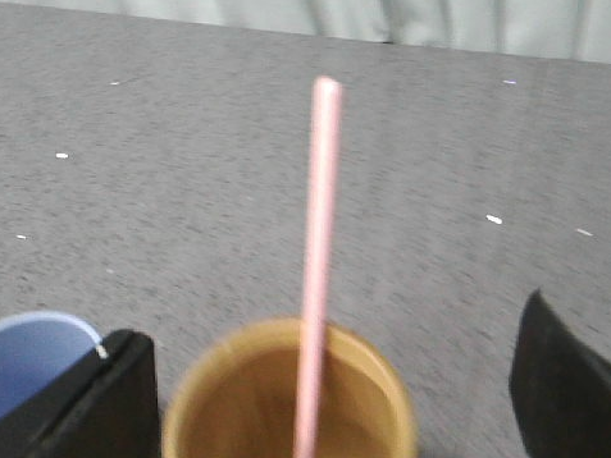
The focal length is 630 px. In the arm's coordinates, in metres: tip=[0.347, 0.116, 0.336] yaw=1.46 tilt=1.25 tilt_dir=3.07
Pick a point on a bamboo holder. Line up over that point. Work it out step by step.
Bamboo holder: pixel (288, 425)
Where the gripper would land: below the picture
Offset right in the picture ~ -0.034 m
Offset up in the picture ~ 0.077 m
Picture right, in the arm's axes = (cos(yaw), sin(yaw)) = (cos(1.46), sin(1.46)) = (0.111, 0.994)
Picture up, in the arm's axes = (-sin(yaw), cos(yaw)) = (-0.994, 0.111)
Move = offset right * picture right + offset up * picture up = -0.034 * (0.111, 0.994) + 0.077 * (-0.994, 0.111) = (-0.080, -0.025) m
Target = tip + move = (0.347, 0.116) + (-0.080, -0.025) = (0.267, 0.091) m
Distance to move = sqrt((-0.080)**2 + (-0.025)**2) = 0.084 m
Already lined up (within 0.02 m)? 0.084 >= 0.02, so no
